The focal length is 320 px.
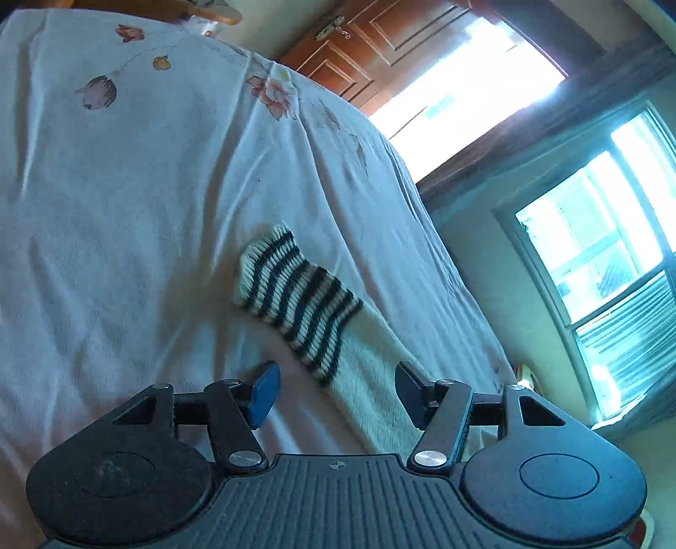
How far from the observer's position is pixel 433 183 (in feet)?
5.750

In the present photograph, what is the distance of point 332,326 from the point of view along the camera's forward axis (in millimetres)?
191

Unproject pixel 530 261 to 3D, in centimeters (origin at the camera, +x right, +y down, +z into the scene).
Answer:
(115.7, -18.9, 165.3)

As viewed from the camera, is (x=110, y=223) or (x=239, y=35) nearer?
(x=110, y=223)

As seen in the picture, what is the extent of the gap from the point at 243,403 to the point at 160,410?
1.15 inches

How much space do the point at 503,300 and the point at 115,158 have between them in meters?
1.977

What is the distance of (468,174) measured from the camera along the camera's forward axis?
160.6 centimetres

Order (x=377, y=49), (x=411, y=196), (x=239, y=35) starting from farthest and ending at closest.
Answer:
1. (x=377, y=49)
2. (x=239, y=35)
3. (x=411, y=196)

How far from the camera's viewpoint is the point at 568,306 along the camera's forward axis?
1652mm

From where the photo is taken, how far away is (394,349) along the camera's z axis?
0.238 meters

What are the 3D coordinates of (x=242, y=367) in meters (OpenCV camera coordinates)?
(-0.044, 0.034, 0.138)

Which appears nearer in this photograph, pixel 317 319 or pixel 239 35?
pixel 317 319

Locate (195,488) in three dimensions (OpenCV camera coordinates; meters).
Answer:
(-0.028, 0.038, 0.048)

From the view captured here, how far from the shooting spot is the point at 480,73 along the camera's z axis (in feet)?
7.099

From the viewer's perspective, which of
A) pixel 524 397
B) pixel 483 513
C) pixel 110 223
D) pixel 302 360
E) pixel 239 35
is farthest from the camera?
pixel 239 35

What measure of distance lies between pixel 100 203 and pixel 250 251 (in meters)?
0.084

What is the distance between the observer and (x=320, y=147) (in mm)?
290

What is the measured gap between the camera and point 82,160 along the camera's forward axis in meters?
0.098

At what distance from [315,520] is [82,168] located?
155mm

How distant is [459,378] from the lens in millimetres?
322

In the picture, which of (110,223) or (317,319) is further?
(317,319)

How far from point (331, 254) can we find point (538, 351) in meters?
1.949

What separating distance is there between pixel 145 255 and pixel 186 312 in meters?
0.031
